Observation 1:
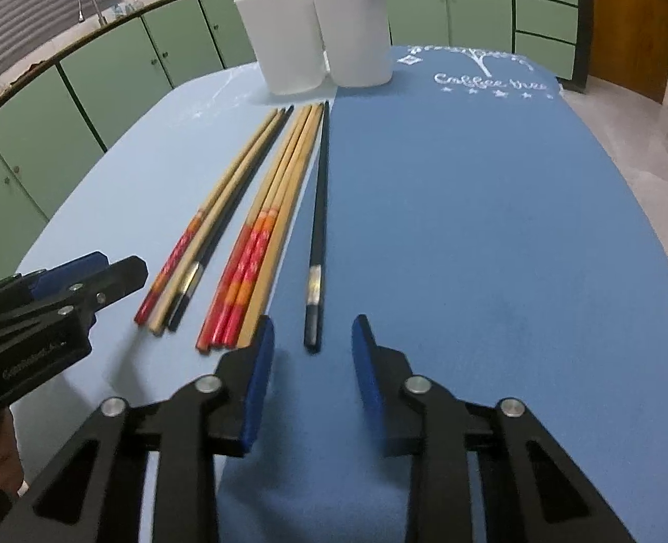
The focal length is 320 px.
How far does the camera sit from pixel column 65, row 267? 14.3 centimeters
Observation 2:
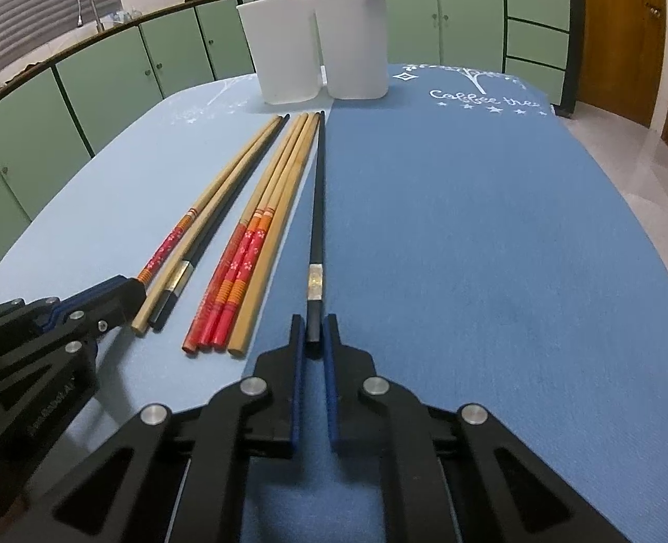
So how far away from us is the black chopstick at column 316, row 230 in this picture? 16.5 centimeters
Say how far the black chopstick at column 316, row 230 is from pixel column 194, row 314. 7.5 centimeters
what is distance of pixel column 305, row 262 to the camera 15.8 centimeters
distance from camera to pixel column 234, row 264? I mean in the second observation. 15.5 centimeters
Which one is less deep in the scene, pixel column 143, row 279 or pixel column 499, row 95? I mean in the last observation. Pixel column 143, row 279
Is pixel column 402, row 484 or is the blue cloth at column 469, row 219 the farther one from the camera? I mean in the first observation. The blue cloth at column 469, row 219
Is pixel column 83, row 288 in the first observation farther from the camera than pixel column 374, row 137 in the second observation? Nope
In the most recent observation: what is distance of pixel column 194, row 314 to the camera 14.3 centimeters
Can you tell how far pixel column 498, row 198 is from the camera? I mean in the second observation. 17.5 centimeters
